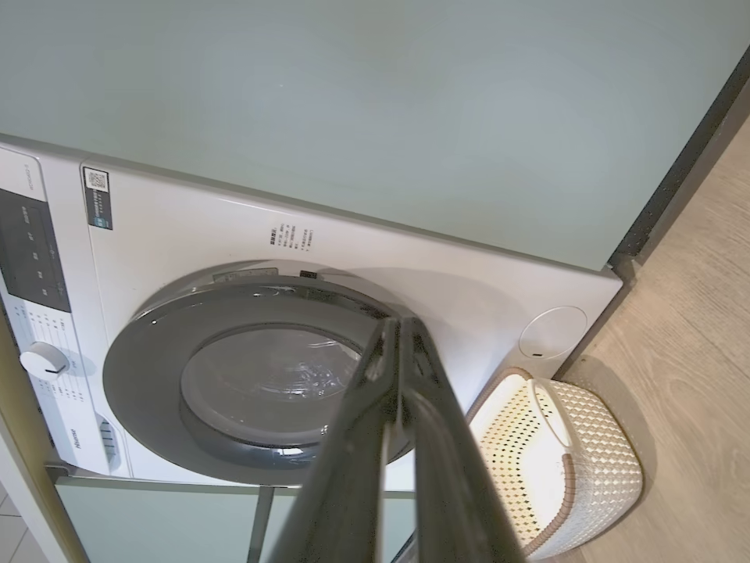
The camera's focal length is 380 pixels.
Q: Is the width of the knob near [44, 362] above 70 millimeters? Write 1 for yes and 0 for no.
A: 0
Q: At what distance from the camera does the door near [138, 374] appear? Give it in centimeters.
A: 51.3
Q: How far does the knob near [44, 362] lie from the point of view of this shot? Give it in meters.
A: 0.485
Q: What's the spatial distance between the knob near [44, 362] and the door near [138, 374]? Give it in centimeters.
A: 11.6
